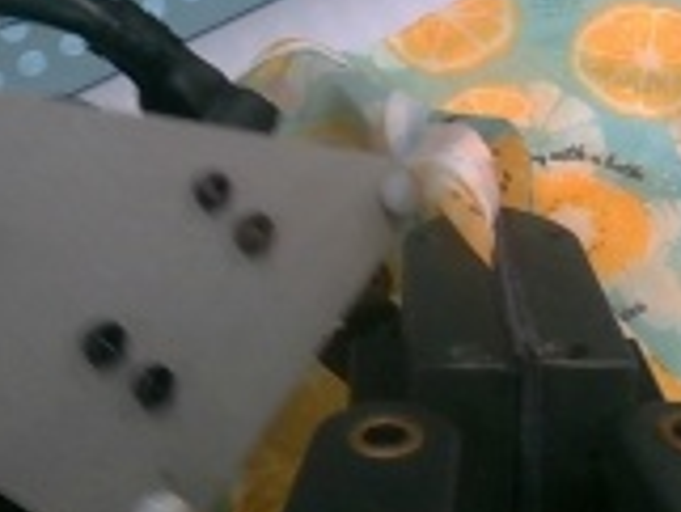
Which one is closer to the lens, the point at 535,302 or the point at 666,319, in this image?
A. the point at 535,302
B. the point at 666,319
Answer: A. the point at 535,302
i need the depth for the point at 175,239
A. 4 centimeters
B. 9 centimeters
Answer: B. 9 centimeters
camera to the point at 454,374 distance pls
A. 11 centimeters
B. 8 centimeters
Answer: B. 8 centimeters
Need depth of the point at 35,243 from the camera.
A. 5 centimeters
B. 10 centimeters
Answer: B. 10 centimeters
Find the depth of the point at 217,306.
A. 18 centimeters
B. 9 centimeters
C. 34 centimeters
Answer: B. 9 centimeters
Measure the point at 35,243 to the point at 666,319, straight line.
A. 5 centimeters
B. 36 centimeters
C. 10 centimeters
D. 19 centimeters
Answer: D. 19 centimeters
